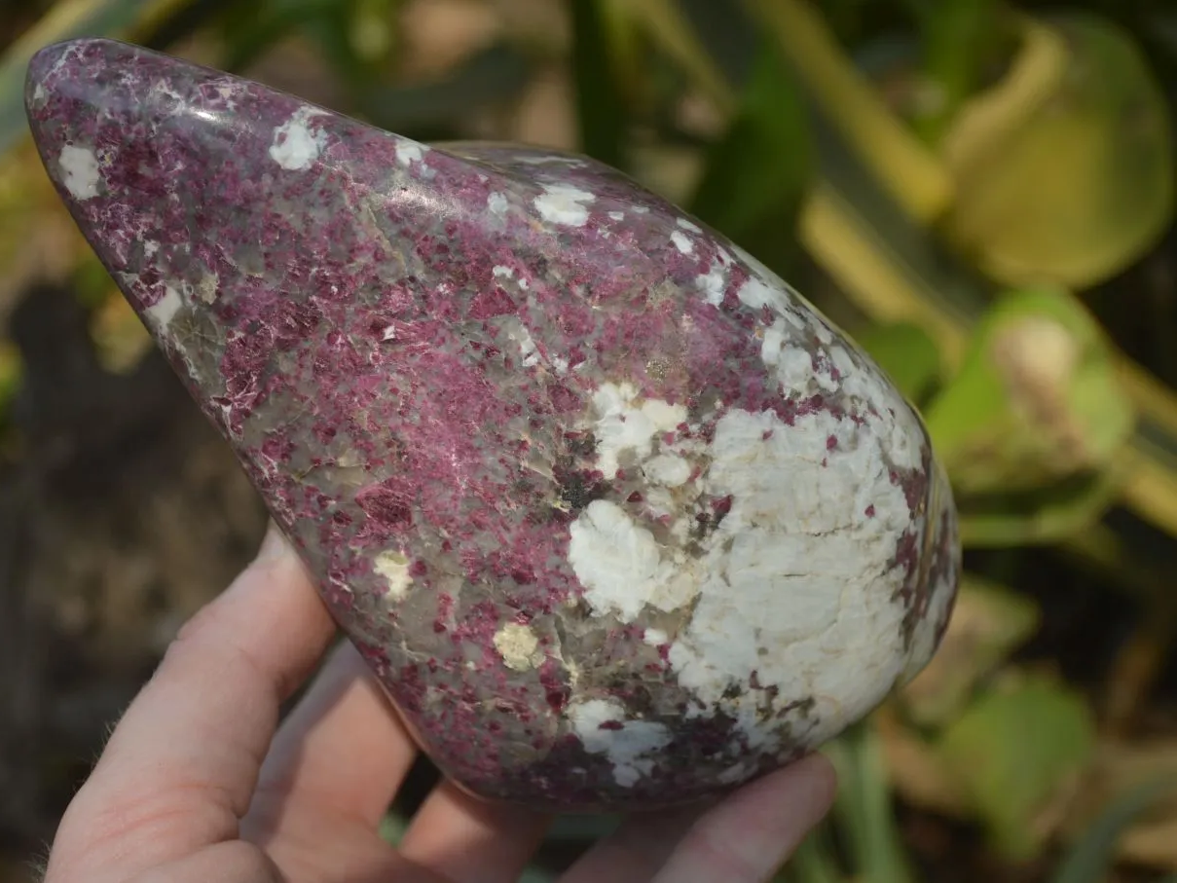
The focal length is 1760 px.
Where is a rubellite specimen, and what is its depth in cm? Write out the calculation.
Location: (520, 431)
Opposite edges: (34, 65), (878, 697)
Span in the image = √((878 − 34)² + (697 − 65)²) = 1054 px
Physical span ≈ 16.0 cm
Distance = focal length × physical span ÷ span in the image = 1760 × 16.0 ÷ 1054 = 26.7 cm
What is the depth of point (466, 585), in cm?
26.9
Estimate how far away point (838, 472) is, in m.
0.27
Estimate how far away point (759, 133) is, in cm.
34.1
